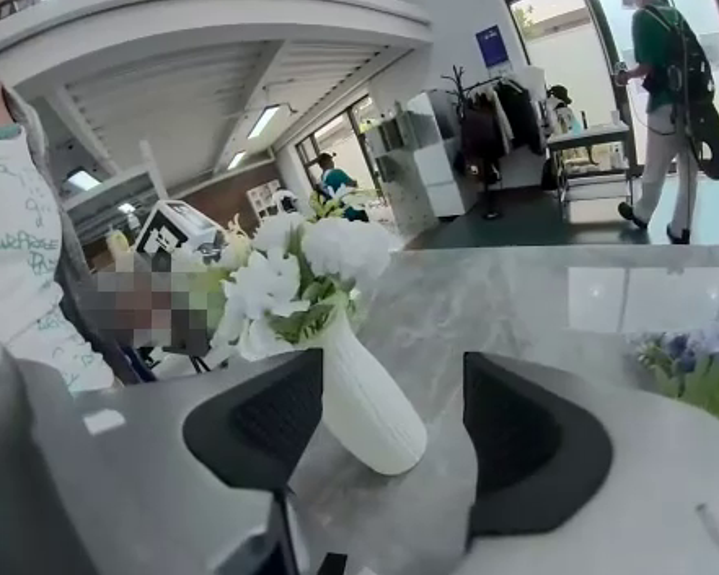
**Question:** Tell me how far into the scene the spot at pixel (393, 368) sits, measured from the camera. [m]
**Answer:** 0.444 m

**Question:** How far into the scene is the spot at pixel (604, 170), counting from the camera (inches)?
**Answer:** 53.0 in

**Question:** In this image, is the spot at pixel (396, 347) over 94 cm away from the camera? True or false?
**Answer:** false

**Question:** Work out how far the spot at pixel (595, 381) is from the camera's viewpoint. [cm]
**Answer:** 23.8 cm

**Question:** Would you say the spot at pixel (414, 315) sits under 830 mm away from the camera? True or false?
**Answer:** true

